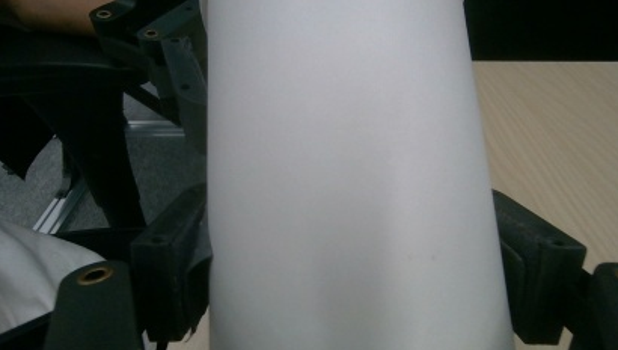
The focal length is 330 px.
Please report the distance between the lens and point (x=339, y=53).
2.4 inches

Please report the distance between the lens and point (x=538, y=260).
2.7 inches

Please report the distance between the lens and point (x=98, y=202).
16.9 inches

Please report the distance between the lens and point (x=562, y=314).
2.7 inches

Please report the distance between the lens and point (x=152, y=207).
35.1 inches

